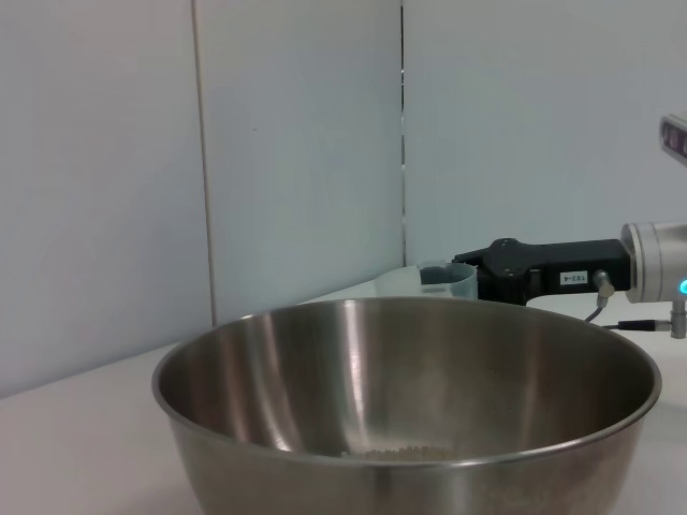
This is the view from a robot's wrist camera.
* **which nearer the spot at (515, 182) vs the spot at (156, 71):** The spot at (156, 71)
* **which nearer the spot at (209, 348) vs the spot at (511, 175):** The spot at (209, 348)
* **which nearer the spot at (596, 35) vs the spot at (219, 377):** The spot at (219, 377)
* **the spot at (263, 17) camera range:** 27.9 inches
